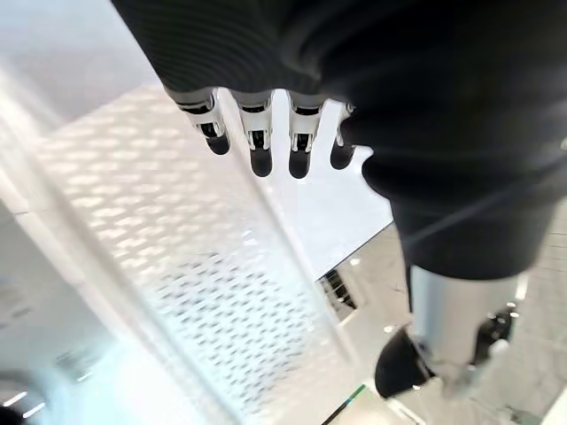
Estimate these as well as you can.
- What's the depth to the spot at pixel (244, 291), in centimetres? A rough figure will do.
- 28 centimetres.
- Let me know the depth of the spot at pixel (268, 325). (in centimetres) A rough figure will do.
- 30 centimetres.
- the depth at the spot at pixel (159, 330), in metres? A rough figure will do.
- 0.24 metres.
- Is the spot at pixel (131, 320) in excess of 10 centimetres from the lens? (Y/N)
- Y.
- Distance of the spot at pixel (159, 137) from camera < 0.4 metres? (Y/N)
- Y.
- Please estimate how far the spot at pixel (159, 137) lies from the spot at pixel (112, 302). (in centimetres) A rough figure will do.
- 14 centimetres.
